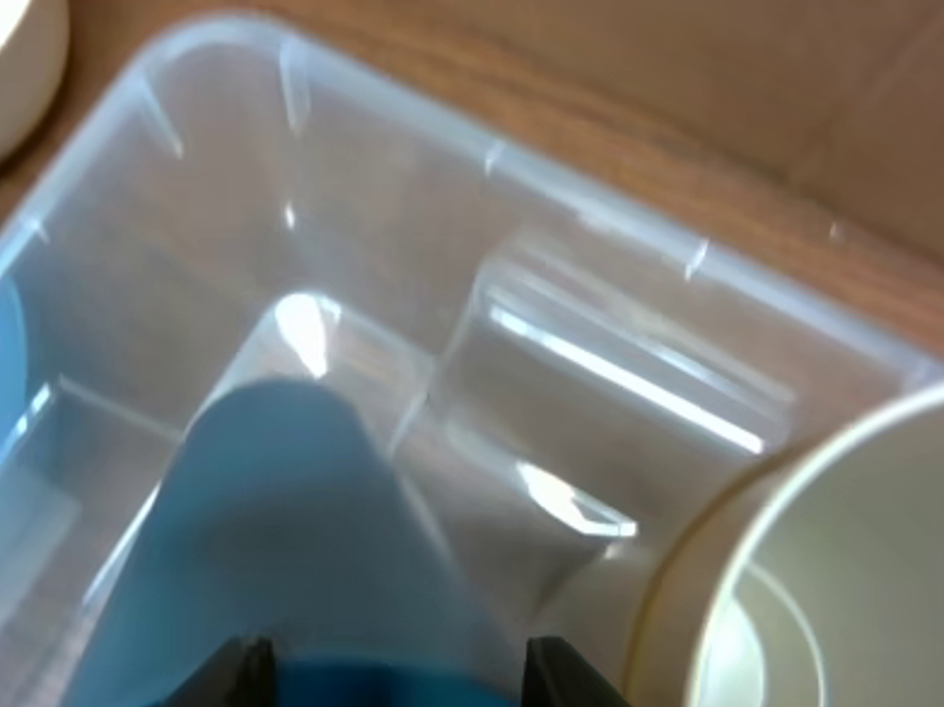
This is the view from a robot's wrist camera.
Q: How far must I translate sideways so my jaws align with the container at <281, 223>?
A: Left by 4 centimeters.
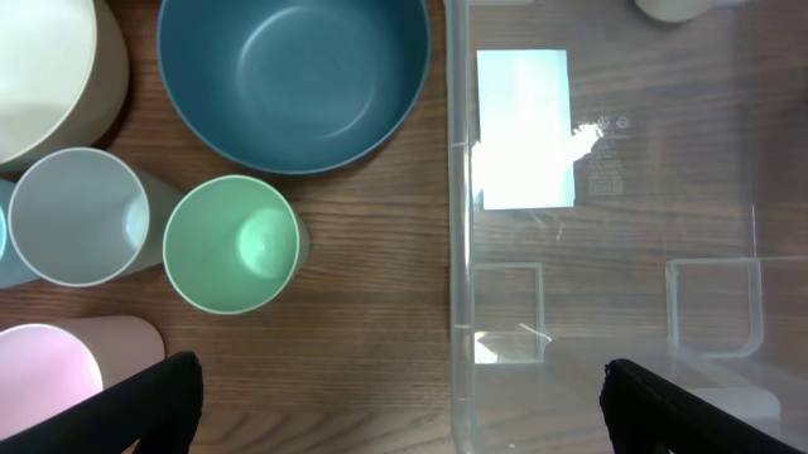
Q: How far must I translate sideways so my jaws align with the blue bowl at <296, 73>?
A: Left by 8 centimeters.
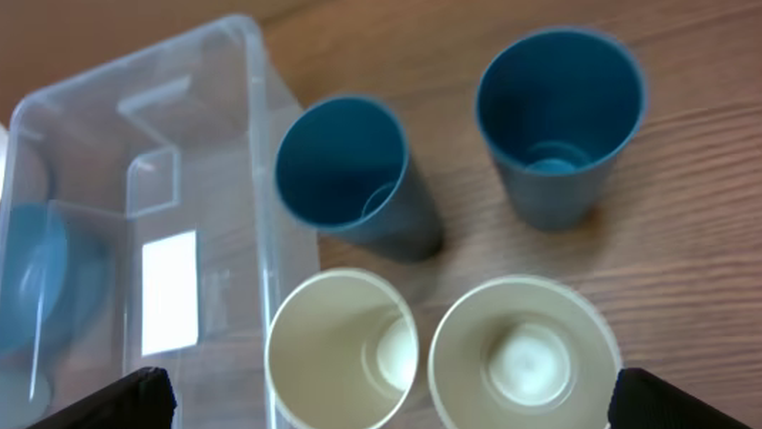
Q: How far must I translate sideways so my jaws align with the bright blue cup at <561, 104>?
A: Right by 13 centimeters.
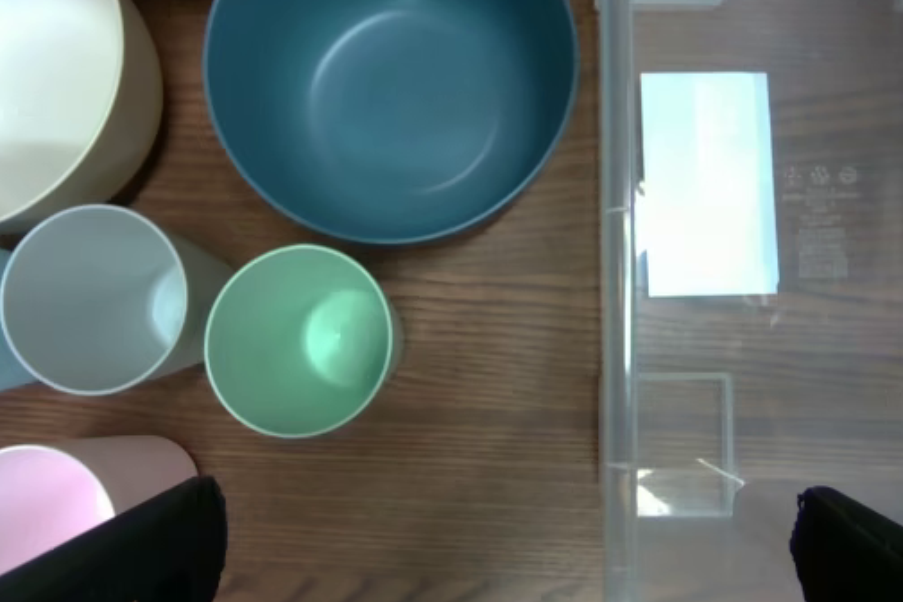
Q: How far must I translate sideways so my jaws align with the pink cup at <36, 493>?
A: Left by 22 centimeters.
